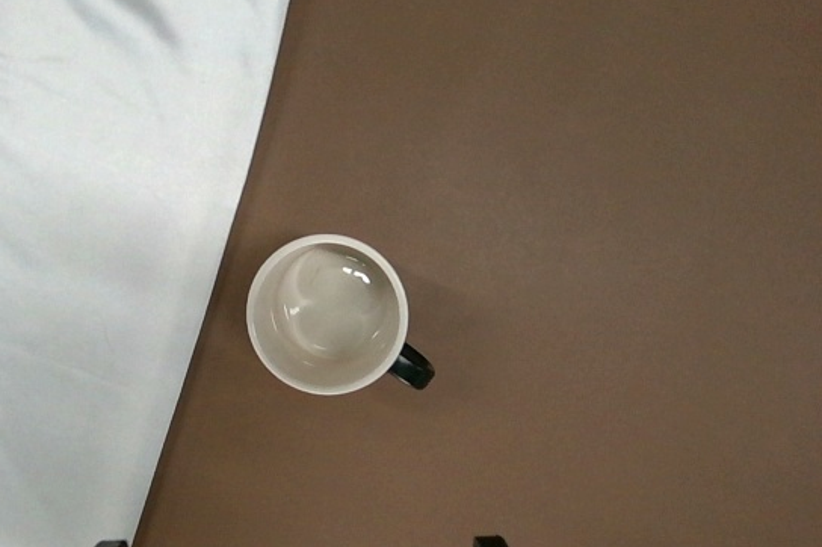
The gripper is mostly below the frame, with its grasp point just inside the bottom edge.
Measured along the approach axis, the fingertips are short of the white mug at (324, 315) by twenty-seven centimetres.
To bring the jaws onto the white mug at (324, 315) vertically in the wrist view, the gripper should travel four centimetres up.
